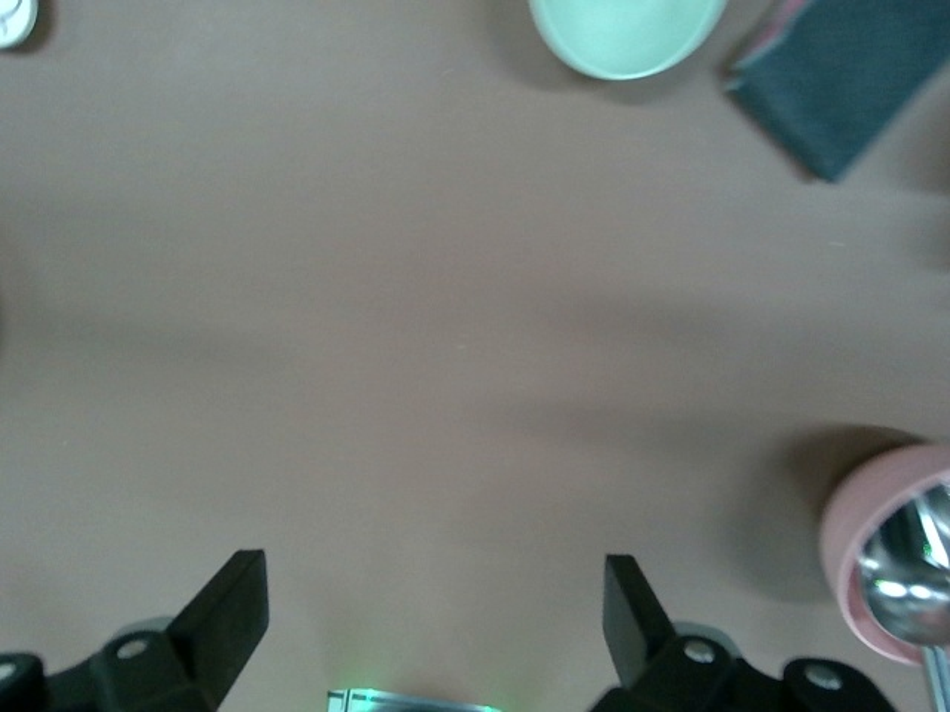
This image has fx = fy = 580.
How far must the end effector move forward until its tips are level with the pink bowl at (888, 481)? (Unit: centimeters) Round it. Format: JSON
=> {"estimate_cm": 28}
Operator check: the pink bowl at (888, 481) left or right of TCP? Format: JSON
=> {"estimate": "right"}
